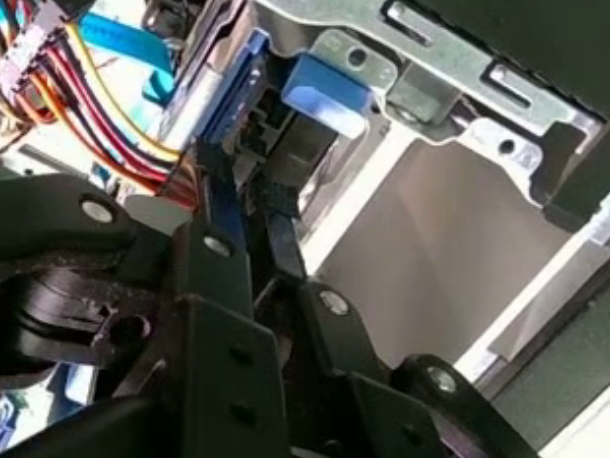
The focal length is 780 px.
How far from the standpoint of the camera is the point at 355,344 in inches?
4.77

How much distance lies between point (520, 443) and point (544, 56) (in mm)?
66

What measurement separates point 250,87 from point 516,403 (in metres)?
0.089

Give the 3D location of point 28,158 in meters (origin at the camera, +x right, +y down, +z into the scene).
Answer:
(-0.115, -0.030, 0.313)

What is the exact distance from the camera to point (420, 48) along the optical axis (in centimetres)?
14.2

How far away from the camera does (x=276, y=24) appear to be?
0.519ft

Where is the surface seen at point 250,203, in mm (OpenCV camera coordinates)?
(-11, -5, 155)

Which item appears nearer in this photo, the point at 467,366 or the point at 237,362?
the point at 237,362

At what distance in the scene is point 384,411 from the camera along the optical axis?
3.92 inches

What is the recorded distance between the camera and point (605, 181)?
0.158 metres

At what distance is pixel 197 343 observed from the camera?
9.0cm

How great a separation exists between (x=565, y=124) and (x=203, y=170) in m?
0.070

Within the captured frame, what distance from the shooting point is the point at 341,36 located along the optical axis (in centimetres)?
14.9

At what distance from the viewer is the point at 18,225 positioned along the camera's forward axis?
9.4cm

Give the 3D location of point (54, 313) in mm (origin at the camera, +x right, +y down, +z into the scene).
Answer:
(-35, 12, 104)

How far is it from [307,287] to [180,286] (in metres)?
0.032

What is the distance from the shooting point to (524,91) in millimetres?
148

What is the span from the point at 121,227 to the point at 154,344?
19 millimetres

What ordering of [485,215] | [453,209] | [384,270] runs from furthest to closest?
[384,270]
[453,209]
[485,215]

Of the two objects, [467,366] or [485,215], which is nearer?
[467,366]

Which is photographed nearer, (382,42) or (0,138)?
(382,42)

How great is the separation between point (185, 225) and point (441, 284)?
13.7 cm

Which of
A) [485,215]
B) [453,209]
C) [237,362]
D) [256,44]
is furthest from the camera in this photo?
[453,209]
